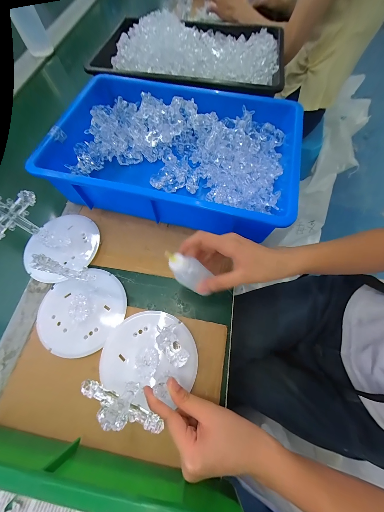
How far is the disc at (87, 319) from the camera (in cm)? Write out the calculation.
Opposite edges: (37, 313), (125, 313)
Real size ≈ 13.4 cm
Size in pixels = 125 - 37 = 88 px
Focal length ≈ 200 px
Distance = focal length * real size / size in pixels = 200 * 13.4 / 88 = 30.5 cm
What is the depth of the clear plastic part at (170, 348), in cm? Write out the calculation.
Opposite edges: (163, 326), (180, 367)
Real size ≈ 6.2 cm
Size in pixels = sqrt((180 - 163)^2 + (367 - 326)^2) = 44 px
Distance = focal length * real size / size in pixels = 200 * 6.2 / 44 = 28.2 cm
